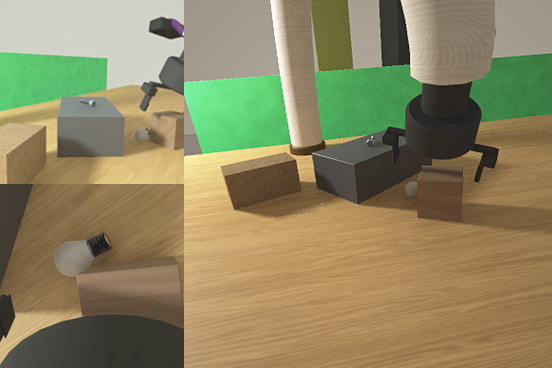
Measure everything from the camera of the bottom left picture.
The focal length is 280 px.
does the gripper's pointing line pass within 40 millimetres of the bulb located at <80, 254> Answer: Yes
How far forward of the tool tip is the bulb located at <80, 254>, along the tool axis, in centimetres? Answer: Estimated 4.7 centimetres.
